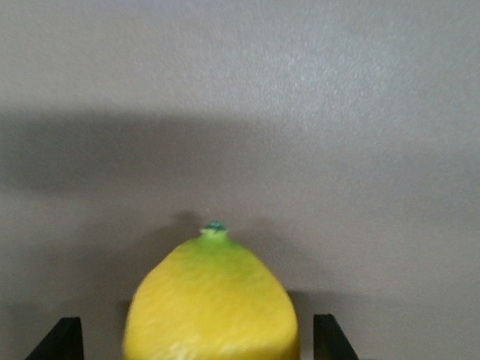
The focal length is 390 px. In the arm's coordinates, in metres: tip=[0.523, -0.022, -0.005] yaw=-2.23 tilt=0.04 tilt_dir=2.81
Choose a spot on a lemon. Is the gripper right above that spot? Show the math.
Lemon: pixel (211, 338)
Going straight down, the gripper lands at: (198, 320)
Gap right in the image ≈ 0.006 m
Gap up in the image ≈ 0.023 m, after correcting for the viewing angle (in raw pixels, the point is below the landing spot)
Image right, in the arm's axes = (cos(yaw), sin(yaw)) = (cos(-2.23), sin(-2.23)) = (-0.612, -0.790)
Image up, in the arm's axes = (-sin(yaw), cos(yaw)) = (0.790, -0.612)
Move = gap right * image right + gap up * image up = 0.006 * (-0.612, -0.790) + 0.023 * (0.790, -0.612) = (0.014, -0.019) m
Goal = tip + move = (0.523, -0.022) + (0.014, -0.019) = (0.537, -0.041) m
Length of the move = sqrt(0.014^2 + (-0.019)^2) = 0.024 m
Lined up (within 0.02 m)? 0.024 >= 0.02, so no
